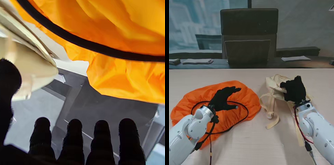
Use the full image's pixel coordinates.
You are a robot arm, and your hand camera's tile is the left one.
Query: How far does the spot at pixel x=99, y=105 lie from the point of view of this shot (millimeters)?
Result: 546 millimeters.
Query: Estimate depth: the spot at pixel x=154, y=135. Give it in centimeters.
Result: 40.9 centimeters.
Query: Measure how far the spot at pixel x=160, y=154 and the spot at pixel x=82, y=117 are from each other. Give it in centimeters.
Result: 30.2 centimeters.
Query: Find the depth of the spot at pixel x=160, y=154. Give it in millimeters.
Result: 383 millimeters.
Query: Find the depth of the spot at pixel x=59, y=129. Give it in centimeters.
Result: 59.4 centimeters.
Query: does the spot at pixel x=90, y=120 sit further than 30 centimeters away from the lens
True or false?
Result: True.
